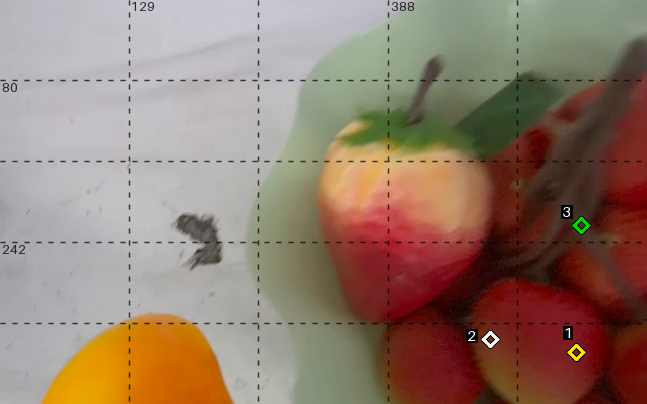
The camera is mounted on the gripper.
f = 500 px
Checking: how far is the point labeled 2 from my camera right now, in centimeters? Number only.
18.1
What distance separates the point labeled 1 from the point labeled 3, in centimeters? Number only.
3.6
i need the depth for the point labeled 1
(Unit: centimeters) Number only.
17.5
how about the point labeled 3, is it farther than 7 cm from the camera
Yes
